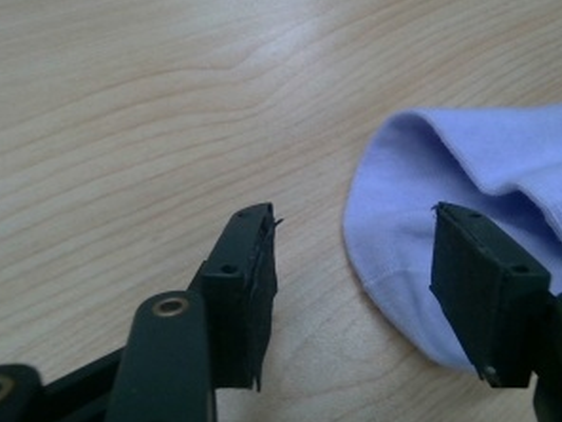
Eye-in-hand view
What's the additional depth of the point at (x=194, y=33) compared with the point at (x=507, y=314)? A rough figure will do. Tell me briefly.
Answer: By about 11cm.
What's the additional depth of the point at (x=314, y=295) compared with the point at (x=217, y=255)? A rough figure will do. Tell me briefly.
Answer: By about 4cm.
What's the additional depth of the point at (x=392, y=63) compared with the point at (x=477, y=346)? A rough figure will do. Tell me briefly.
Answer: By about 10cm.
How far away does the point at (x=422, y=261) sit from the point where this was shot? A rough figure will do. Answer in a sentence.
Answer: That's 10cm.
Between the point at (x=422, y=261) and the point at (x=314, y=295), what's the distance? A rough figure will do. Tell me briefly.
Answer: Somewhere around 3cm.
